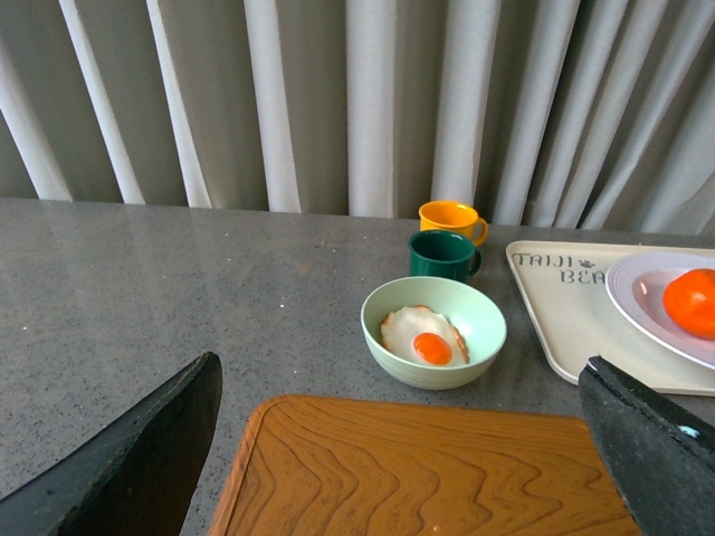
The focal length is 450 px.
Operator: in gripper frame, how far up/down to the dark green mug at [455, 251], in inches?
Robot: The up/down offset of the dark green mug at [455, 251] from the tool axis, in the gripper's frame, is 6.7 in down.
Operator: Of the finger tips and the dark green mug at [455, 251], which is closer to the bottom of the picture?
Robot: The finger tips are nearer the bottom of the picture than the dark green mug at [455, 251].
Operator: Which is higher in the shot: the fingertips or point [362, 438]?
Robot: In the shot, the fingertips appear higher than point [362, 438].
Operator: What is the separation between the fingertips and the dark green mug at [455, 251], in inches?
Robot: From the end effector fingertips to the dark green mug at [455, 251] it is 17.2 in.
